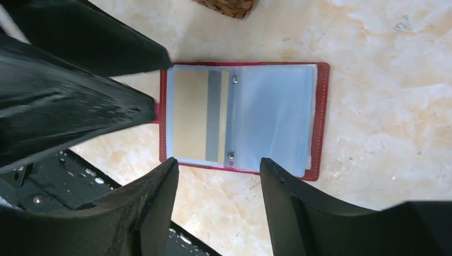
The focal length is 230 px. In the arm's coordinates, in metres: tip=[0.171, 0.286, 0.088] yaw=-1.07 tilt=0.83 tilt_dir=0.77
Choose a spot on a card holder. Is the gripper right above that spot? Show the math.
Card holder: at (277, 117)
Going straight down, the gripper lands at: (242, 145)
Offset right in the image ≈ 0.032 m
Offset up in the image ≈ 0.026 m
Image right, in the arm's axes = (cos(yaw), sin(yaw)) = (cos(-1.07), sin(-1.07)) = (0.480, -0.877)
Image up, in the arm's axes = (-sin(yaw), cos(yaw)) = (0.877, 0.480)
Move = offset right · image right + offset up · image up = 0.032 · (0.480, -0.877) + 0.026 · (0.877, 0.480) = (0.038, -0.016) m
New position = tip + move = (0.171, 0.286) + (0.038, -0.016) = (0.209, 0.270) m
Length of the move = √(0.038² + (-0.016)²) = 0.041 m
Lined up (within 0.02 m)? 0.041 ≥ 0.02, so no
